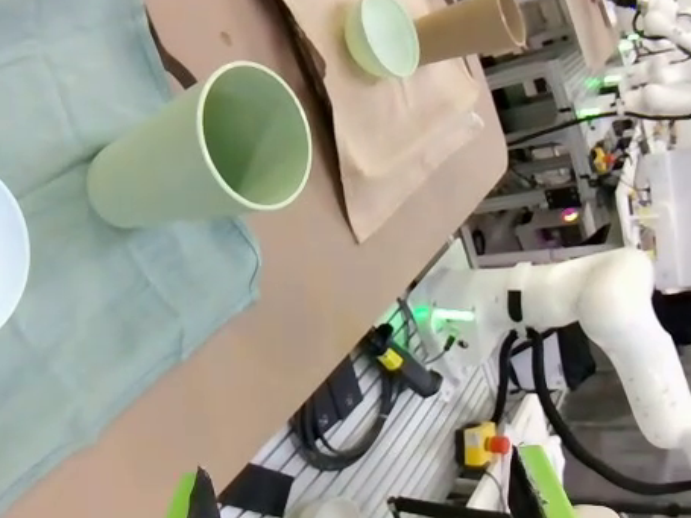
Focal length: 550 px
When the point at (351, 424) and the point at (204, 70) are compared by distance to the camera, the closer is the point at (204, 70).
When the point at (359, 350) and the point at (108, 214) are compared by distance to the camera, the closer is the point at (108, 214).
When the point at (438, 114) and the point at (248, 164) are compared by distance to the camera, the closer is the point at (248, 164).
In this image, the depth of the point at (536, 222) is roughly 337.6 centimeters.
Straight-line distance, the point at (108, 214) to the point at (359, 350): 53.7 centimeters.
